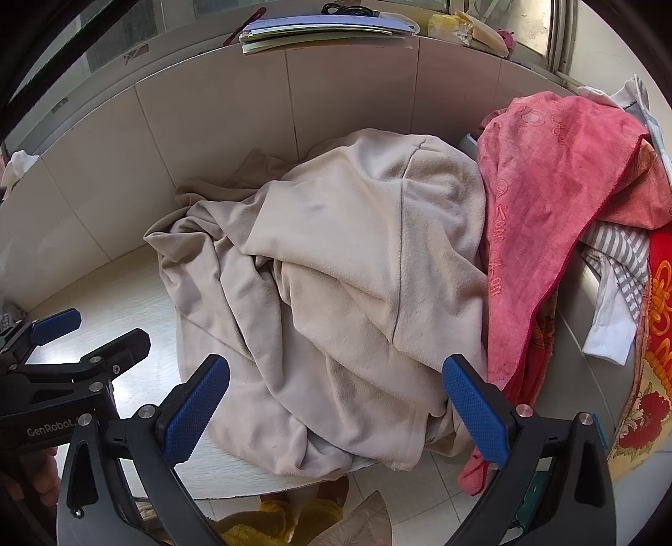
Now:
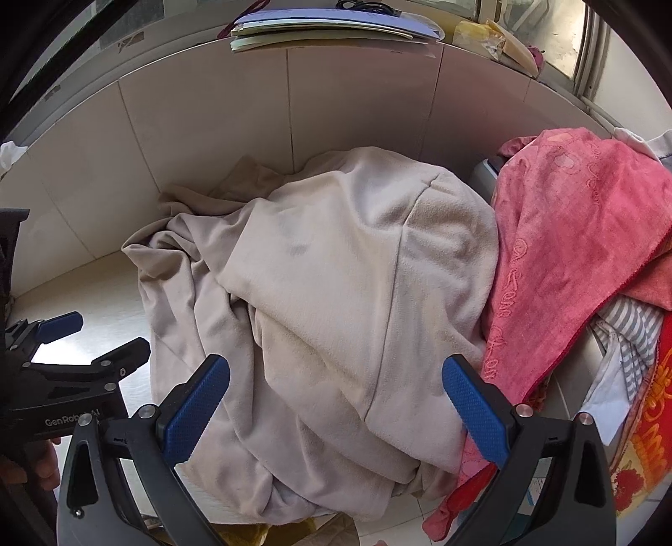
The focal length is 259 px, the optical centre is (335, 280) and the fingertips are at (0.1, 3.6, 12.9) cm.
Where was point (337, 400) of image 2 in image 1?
[365, 328]
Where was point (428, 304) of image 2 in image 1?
[431, 232]
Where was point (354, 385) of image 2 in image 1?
[380, 305]
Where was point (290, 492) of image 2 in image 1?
[325, 443]
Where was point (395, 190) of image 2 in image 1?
[392, 154]
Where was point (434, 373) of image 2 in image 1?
[447, 293]
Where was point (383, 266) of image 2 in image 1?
[390, 207]
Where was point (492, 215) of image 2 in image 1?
[475, 166]
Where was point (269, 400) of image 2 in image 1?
[299, 351]
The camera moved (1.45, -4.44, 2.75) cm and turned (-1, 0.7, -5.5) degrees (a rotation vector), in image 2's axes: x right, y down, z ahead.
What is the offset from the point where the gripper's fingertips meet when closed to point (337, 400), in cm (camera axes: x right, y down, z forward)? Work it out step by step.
In image 1: (365, 328)
Lens distortion: too large to triangulate
Estimated depth ≈ 15.4 cm
Right of the camera ≈ 0.1 cm
Down from the camera ≈ 7.7 cm
Offset = (right, down, depth) − fingertips = (0.1, 7.7, 15.4) − (0.1, 3.6, 12.9) = (0.0, 4.1, 2.5) cm
Between the fingers? no
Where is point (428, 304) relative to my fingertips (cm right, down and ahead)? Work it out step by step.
In image 1: (431, 232)
Lens distortion: small
Corrected for the turn = (431, 232) rotated by (1, -0.7, 5.5) degrees = (432, 237)
Disparity in y = 237 − 304 = -67 px
Pixels from centre = 237 − 280 = -43 px
Depth = (focal length × move down − pixels from centre × move ahead) / disparity = (259 × (-4.44) − (-43) × 2.75) / (-67) = (-1149.96 − (-118.25)) / (-67) = -1031.71 / (-67) = 15.4 cm
Right of the camera ≈ 5.8 cm
Down from the camera ≈ 1.5 cm
Offset = (right, down, depth) − fingertips = (5.8, 1.5, 15.4) − (0.1, 3.6, 12.9) = (5.7, -2.1, 2.5) cm
Between the fingers? no
